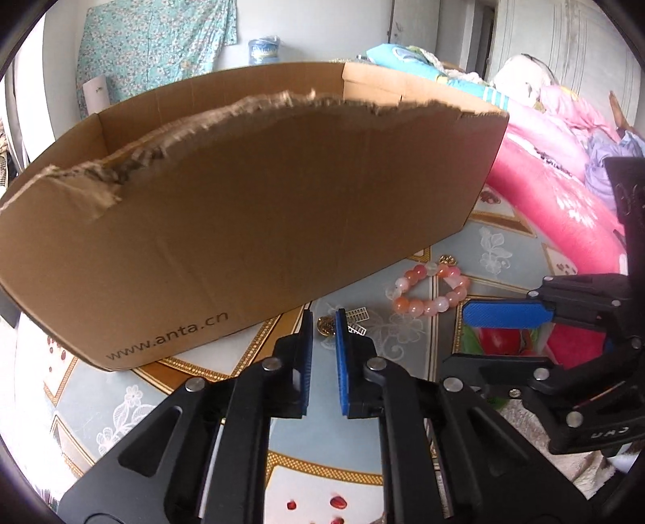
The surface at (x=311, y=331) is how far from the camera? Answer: The surface at (x=311, y=331) appears at a camera distance of 10cm.
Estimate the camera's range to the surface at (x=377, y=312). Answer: Seen from the camera, the surface at (x=377, y=312) lies at a depth of 14cm.
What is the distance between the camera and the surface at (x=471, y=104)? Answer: The depth of the surface at (x=471, y=104) is 14cm.
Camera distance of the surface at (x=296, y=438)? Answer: The distance from the camera to the surface at (x=296, y=438) is 9cm.
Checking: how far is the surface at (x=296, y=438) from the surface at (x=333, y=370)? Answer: Going straight from the surface at (x=296, y=438) to the surface at (x=333, y=370) covers 4cm.
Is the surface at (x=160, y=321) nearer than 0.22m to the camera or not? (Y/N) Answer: Y.
